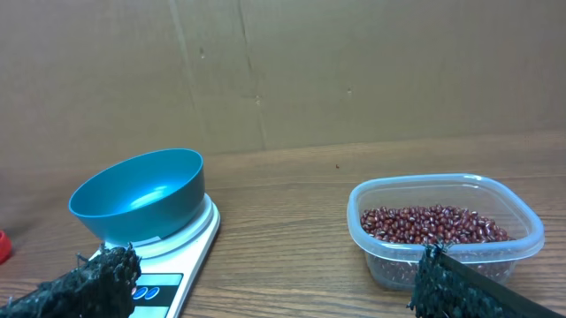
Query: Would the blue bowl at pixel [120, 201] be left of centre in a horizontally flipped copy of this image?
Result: no
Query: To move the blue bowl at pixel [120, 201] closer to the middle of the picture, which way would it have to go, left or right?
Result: right
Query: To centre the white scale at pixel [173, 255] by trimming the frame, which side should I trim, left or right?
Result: right
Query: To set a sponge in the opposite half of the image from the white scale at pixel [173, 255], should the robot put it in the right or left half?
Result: right
